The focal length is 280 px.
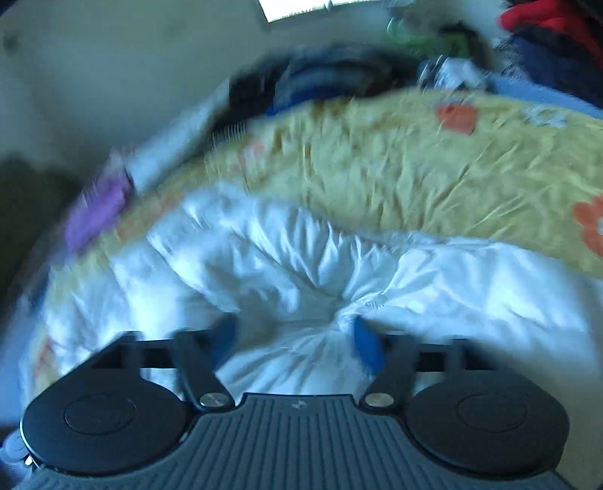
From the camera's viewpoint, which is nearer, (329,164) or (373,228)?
(373,228)

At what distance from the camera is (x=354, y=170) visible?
1.178 ft

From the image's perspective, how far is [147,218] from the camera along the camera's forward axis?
0.56 m

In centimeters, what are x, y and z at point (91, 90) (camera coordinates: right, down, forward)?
(-149.9, -117.3, 135.3)

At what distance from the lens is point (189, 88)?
5.335 ft

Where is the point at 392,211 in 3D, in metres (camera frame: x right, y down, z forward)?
(0.098, -0.043, 0.279)

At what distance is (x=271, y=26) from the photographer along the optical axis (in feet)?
4.92

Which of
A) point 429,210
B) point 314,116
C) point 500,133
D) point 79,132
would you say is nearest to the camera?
point 429,210

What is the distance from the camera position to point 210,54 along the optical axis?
4.998ft

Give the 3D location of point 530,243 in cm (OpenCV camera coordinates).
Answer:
(20.5, -0.8, 18.4)

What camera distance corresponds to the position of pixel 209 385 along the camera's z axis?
0.200ft

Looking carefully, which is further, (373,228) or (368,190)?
(368,190)

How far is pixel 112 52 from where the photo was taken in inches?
49.25

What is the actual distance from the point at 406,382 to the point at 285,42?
2.17 m

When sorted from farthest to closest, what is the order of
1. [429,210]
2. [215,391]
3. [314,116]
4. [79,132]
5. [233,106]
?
[79,132]
[233,106]
[314,116]
[429,210]
[215,391]

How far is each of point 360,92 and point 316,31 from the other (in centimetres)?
164.1

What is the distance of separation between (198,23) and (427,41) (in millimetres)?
1567

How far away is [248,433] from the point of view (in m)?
0.04

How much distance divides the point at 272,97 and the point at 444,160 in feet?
2.09

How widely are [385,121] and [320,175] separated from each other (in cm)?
18.9

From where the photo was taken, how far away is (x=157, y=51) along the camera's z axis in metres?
1.39

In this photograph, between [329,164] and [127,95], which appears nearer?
[329,164]

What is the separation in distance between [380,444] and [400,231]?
0.23 meters
